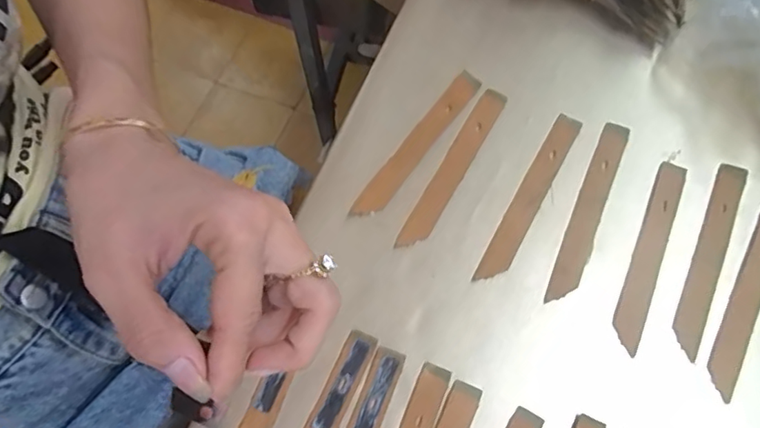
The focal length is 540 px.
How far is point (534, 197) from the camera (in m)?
0.334
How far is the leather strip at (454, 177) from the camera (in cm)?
34.5
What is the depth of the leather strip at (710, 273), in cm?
32.5
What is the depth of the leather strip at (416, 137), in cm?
34.8
